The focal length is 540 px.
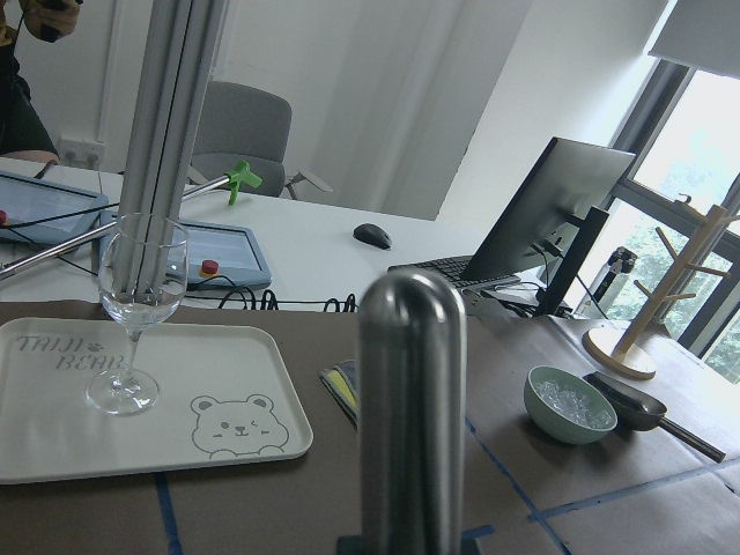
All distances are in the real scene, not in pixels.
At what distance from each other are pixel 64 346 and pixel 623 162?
1.209 m

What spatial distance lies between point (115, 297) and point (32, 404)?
5.48 inches

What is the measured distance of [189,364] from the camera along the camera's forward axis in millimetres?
634

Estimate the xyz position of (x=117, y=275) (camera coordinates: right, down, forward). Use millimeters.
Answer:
(-227, -4, 481)

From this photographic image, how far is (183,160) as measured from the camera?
1.978 feet

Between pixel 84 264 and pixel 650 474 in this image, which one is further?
pixel 84 264

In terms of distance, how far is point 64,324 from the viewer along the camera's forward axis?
61.1cm

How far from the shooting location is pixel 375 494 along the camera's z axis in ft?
0.320

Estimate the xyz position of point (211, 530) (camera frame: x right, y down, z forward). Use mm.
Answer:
(-138, 216, 465)

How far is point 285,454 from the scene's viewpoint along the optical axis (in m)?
0.555

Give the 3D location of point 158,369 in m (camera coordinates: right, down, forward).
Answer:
(-0.240, 0.101, 0.611)

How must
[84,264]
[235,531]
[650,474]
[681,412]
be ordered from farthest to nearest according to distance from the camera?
[681,412] > [84,264] > [650,474] > [235,531]

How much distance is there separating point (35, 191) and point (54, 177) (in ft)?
0.337

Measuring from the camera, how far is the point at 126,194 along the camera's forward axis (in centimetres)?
60.2

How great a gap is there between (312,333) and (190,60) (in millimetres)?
397

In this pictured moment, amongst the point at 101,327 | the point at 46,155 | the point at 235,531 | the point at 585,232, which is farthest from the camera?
the point at 46,155

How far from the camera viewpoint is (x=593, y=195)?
126.6 centimetres

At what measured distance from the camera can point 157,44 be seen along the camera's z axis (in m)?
0.534

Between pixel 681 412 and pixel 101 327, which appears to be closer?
pixel 101 327

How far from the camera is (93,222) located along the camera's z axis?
0.998 meters

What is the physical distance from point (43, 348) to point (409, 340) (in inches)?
23.84

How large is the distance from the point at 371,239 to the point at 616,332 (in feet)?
2.114

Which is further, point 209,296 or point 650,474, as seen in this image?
point 209,296
